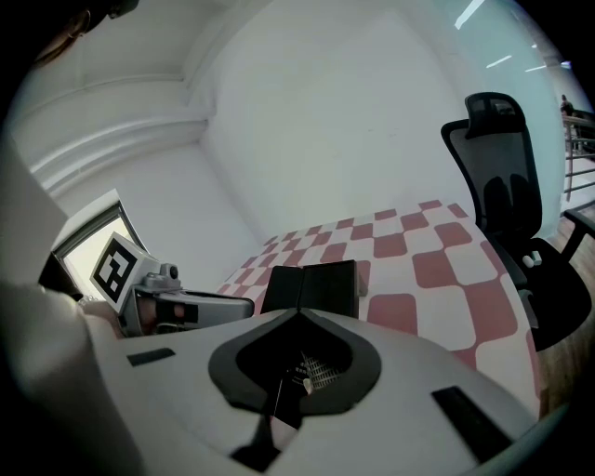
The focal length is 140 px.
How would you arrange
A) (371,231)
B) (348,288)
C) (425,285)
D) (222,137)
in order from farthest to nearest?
(222,137), (371,231), (425,285), (348,288)

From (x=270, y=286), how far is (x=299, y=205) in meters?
1.068

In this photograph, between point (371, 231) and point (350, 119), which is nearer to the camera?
point (371, 231)

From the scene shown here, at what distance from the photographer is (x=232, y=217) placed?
5.032 feet

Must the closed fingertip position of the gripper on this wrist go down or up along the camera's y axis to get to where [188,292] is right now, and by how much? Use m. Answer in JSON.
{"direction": "down", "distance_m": 0.019}

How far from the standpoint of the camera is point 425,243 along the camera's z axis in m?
0.228

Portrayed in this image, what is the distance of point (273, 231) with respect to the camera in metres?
1.517

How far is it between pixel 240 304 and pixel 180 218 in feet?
4.706

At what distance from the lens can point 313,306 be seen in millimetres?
147

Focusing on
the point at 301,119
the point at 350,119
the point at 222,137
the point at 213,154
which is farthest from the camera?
the point at 213,154

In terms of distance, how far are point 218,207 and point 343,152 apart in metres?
1.343

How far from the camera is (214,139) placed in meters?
1.164

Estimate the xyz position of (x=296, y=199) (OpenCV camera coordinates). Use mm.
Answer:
(-27, -325, 1181)

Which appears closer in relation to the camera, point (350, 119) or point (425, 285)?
point (425, 285)

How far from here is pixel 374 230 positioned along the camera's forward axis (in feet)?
1.192

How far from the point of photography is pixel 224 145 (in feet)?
3.800

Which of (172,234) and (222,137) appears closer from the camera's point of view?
(172,234)

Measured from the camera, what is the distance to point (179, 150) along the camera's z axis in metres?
1.089

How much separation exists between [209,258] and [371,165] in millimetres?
1590

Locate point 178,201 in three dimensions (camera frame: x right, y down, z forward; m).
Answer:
(-1.150, -0.344, 1.081)

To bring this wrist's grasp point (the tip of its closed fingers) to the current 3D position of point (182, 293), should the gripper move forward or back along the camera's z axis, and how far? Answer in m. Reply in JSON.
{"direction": "forward", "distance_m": 0.030}

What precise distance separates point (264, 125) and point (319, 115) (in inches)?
17.56

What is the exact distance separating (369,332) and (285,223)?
134.1cm

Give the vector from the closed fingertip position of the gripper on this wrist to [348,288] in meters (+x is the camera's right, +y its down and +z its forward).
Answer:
(0.058, 0.001, 0.031)

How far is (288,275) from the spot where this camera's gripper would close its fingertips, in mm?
84

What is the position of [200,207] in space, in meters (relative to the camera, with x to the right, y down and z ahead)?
(-1.011, -0.301, 1.248)

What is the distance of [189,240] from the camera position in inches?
44.21
